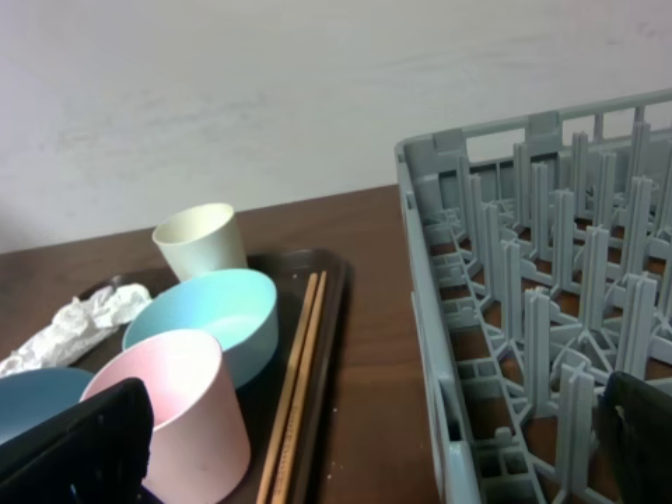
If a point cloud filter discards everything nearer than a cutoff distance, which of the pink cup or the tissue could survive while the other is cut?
The tissue.
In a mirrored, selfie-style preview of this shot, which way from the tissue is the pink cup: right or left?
Left.
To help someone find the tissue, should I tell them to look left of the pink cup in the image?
Yes.
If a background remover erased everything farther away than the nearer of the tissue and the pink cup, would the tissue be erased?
Yes.
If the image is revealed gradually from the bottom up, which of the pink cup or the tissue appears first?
The pink cup.
